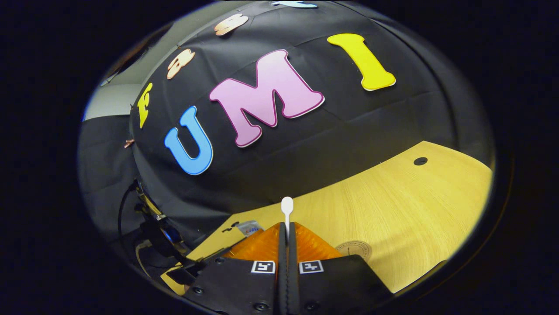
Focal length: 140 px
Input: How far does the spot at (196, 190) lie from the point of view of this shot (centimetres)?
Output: Maybe 64.9 cm.
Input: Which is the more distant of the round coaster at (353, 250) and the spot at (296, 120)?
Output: The spot at (296, 120), I'd say.
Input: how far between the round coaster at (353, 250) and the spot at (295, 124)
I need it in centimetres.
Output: Around 43.5 cm.
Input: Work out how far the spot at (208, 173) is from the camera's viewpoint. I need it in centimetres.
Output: About 59.7 cm from the camera.
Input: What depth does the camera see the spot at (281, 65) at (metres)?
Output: The spot at (281, 65) sits about 0.379 m away.
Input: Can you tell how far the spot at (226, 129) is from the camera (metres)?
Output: Roughly 0.501 m.
